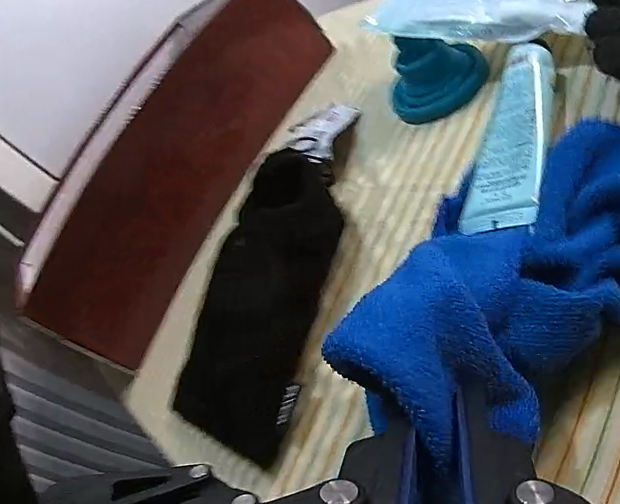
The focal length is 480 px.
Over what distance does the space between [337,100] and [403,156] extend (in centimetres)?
10.6

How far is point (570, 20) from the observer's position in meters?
0.192

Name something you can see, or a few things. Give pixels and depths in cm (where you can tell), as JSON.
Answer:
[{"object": "black pouch", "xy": [270, 309], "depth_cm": 22.3}, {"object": "teal collapsible funnel", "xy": [429, 82], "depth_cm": 24.4}, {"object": "clear plastic packet", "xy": [474, 12]}, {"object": "red-brown box", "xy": [160, 167], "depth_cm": 32.4}, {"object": "pale blue tube", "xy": [512, 138], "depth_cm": 18.0}]

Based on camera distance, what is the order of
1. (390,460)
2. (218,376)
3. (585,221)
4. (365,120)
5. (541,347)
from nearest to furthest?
1. (390,460)
2. (541,347)
3. (585,221)
4. (218,376)
5. (365,120)

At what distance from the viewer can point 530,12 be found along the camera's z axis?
207mm

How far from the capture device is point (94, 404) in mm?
623

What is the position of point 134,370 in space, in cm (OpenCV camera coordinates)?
(-13.4, 8.4, 33.5)

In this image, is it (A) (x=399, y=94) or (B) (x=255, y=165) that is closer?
(A) (x=399, y=94)

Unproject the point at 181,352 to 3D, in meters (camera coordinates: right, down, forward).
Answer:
(-0.086, 0.063, 0.304)

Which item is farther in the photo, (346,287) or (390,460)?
(346,287)

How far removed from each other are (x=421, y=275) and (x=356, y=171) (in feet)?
0.534

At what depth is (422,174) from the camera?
23.2cm

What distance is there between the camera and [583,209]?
0.141m

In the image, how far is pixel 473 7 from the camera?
225mm

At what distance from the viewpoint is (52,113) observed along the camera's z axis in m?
0.449

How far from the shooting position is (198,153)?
1.109ft

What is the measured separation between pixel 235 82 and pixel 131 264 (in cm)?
14.9

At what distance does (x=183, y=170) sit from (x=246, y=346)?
161 millimetres
